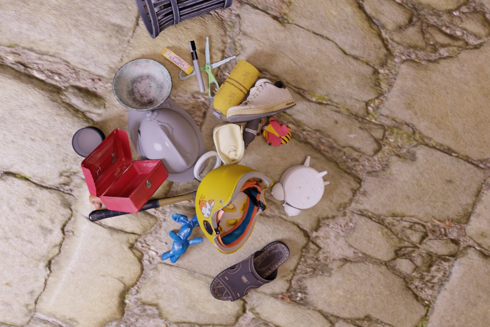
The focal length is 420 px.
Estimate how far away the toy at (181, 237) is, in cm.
119.1
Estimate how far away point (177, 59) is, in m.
1.132
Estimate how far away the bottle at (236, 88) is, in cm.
115.9
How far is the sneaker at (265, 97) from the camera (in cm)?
113.2
